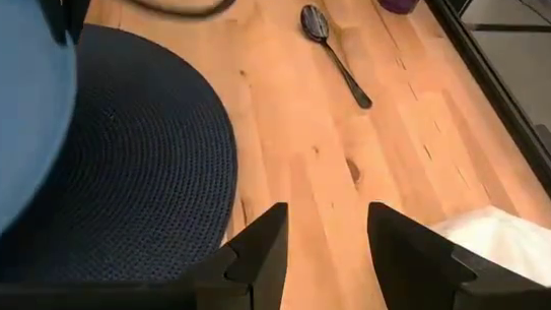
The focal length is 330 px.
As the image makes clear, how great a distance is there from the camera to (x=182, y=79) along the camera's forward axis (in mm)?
374

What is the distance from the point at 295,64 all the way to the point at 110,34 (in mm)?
221

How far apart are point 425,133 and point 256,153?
0.665 feet

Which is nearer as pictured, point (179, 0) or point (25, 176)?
point (25, 176)

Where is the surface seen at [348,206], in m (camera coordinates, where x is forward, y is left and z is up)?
(0.317, -0.072, -0.051)

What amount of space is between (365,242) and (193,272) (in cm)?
26.5

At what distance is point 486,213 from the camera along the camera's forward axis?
30.7 centimetres

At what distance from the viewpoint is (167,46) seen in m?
0.400

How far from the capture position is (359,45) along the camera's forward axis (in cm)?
44.9

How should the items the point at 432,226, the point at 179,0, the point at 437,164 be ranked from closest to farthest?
the point at 432,226 < the point at 437,164 < the point at 179,0

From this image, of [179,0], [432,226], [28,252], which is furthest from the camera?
[179,0]

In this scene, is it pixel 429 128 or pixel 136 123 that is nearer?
pixel 136 123

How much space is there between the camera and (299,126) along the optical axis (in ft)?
1.186

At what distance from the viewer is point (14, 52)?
26.6 cm

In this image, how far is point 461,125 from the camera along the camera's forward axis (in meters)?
0.393

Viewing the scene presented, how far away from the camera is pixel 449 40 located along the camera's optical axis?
0.484m

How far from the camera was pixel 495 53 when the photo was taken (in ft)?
5.948

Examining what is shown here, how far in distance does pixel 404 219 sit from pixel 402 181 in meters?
0.271

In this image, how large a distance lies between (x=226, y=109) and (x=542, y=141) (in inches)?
14.67

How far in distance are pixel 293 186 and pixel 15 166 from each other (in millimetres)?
216

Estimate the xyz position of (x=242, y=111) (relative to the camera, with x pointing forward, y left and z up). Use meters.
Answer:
(0.363, 0.036, 0.047)

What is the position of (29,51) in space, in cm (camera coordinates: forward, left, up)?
(26.5, 18.8, 8.0)

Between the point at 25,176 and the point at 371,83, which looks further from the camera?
the point at 371,83
